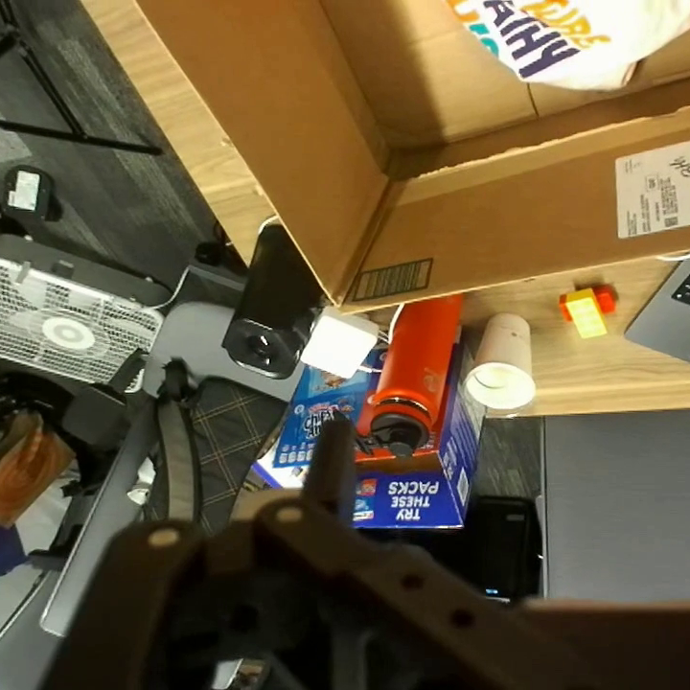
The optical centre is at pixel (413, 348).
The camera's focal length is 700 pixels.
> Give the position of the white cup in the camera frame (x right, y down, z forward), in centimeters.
(11.2, 4.8, 89.5)
